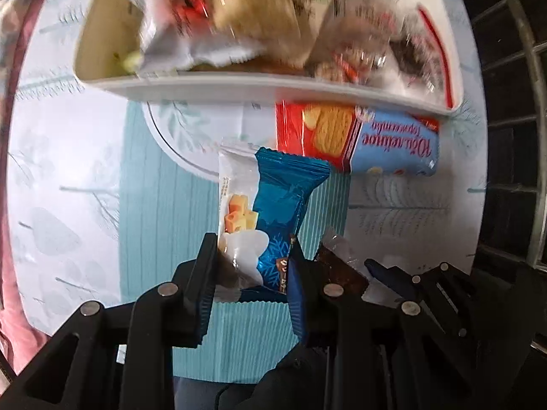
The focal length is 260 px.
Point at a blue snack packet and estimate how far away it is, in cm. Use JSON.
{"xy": [267, 187], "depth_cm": 10.3}
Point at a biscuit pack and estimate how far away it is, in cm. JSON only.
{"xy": [358, 140], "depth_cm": 20.1}
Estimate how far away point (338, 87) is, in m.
0.16
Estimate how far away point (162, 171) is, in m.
0.25
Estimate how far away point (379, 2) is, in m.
0.19
